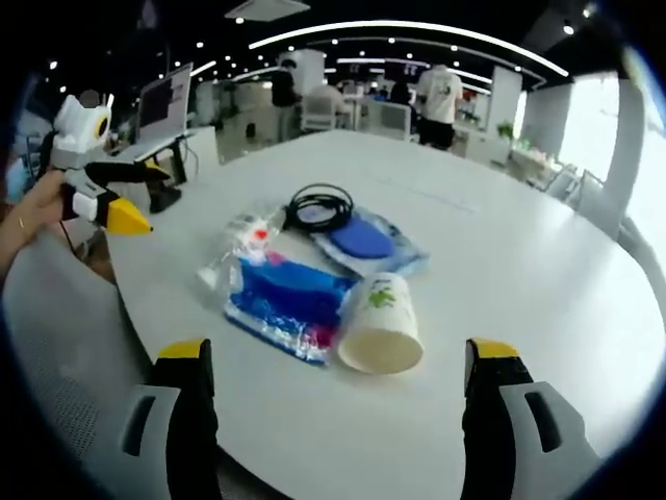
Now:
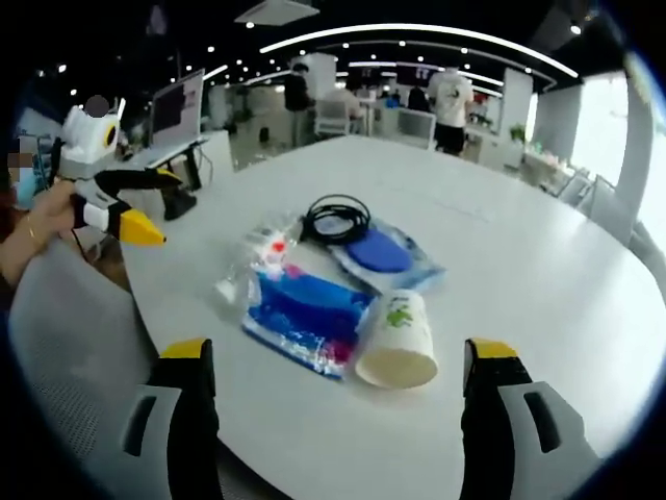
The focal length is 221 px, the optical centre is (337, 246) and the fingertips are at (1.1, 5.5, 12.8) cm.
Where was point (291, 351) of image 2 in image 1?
[273, 337]
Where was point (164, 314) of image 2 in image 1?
[148, 303]
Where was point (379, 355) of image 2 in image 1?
[361, 338]
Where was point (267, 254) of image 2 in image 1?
[249, 241]
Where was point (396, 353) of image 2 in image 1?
[379, 334]
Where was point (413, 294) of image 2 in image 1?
[396, 276]
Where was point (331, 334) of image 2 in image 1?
[313, 319]
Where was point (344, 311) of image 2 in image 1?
[326, 294]
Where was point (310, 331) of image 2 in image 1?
[292, 316]
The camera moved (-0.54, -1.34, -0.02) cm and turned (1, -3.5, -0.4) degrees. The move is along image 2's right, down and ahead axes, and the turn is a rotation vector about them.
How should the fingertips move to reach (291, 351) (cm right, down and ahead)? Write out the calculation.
In image 1: (273, 337)
Lens distortion: too large to triangulate
Depth ~ 20.0 cm
Right of the camera ~ -4.6 cm
Down from the camera ~ 10.6 cm
Offset = (right, down, depth) - fingertips = (-4.6, 10.6, 20.0) - (1.1, 5.5, 12.8) = (-5.7, 5.1, 7.2) cm
Would closing now pinch that exact spot? no
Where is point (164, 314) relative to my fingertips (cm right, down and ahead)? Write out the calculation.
In image 1: (148, 303)
Lens distortion: too large to triangulate
Depth ~ 22.4 cm
Right of the camera ~ -23.8 cm
Down from the camera ~ 9.4 cm
Offset = (right, down, depth) - fingertips = (-23.8, 9.4, 22.4) - (1.1, 5.5, 12.8) = (-24.9, 3.9, 9.6) cm
Would closing now pinch that exact spot? no
